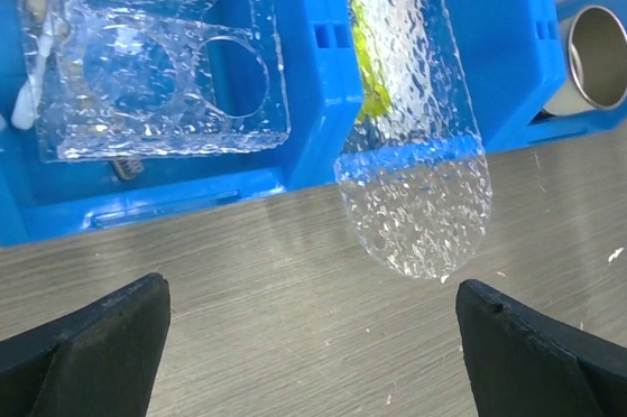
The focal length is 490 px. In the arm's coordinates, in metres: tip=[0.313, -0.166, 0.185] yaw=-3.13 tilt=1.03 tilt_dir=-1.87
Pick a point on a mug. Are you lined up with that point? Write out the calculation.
Mug: pixel (598, 51)
Spot straight below the gripper: (187, 275)
Gap right in the image ≈ 0.299 m
Gap up in the image ≈ 0.177 m
Image right, in the arm's axes = (cos(yaw), sin(yaw)) = (cos(-3.13), sin(-3.13)) = (-1.000, -0.012)
Image up, in the arm's axes = (-sin(yaw), cos(yaw)) = (0.012, -1.000)
Move = gap right × image right + gap up × image up = 0.299 × (-1.000, -0.012) + 0.177 × (0.012, -1.000) = (-0.297, -0.181) m
Goal = tip + move = (0.313, -0.166) + (-0.297, -0.181) = (0.016, -0.347) m
Length of the move = √((-0.297)² + (-0.181)²) = 0.348 m
Lined up (within 0.02 m)? 0.348 ≥ 0.02, so no
